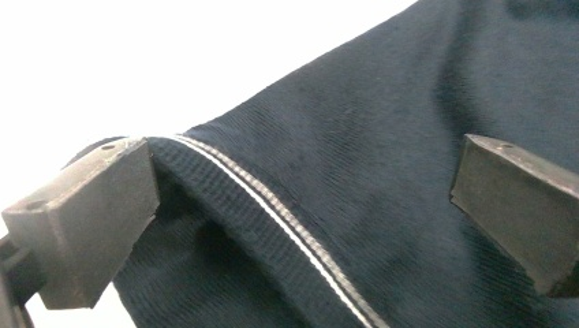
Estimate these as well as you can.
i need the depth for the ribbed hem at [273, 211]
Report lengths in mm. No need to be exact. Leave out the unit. 94
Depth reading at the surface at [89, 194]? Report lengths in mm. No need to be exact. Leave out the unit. 61
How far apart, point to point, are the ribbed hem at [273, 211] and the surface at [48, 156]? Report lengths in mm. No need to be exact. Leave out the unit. 121
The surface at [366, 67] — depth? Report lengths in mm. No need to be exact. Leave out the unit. 198
